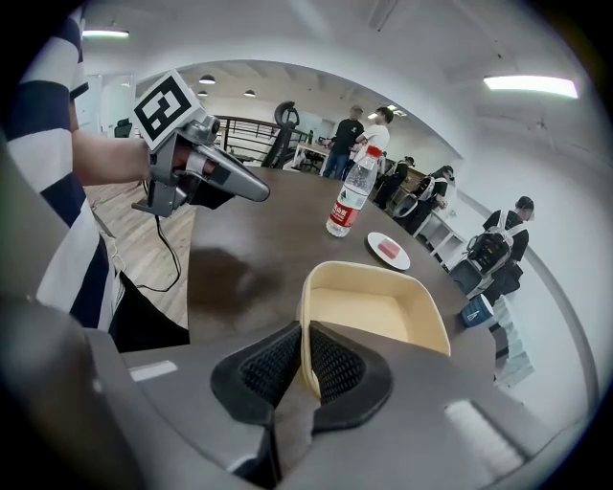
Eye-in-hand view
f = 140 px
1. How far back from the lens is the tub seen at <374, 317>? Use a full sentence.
The camera sees the tub seen at <374, 317> at a depth of 159 mm.
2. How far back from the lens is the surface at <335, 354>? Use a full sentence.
The camera sees the surface at <335, 354> at a depth of 72 mm.
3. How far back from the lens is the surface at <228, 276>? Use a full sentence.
The camera sees the surface at <228, 276> at a depth of 209 mm.
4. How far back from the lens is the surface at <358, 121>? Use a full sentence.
The camera sees the surface at <358, 121> at a depth of 1918 mm.
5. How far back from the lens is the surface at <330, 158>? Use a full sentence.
The camera sees the surface at <330, 158> at a depth of 2484 mm.
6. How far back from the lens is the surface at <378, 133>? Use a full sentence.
The camera sees the surface at <378, 133> at a depth of 1533 mm.
